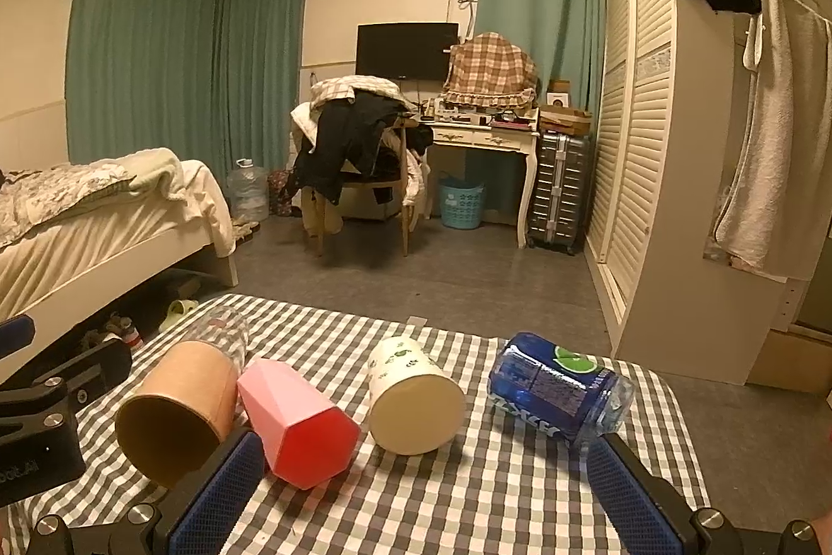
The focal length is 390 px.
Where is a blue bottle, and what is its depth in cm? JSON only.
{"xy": [558, 390], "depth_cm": 27.1}
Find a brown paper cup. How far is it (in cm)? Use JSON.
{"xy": [162, 427], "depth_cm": 24.3}
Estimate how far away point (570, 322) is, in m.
1.53
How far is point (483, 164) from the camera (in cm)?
246.3
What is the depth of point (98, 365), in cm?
11.0
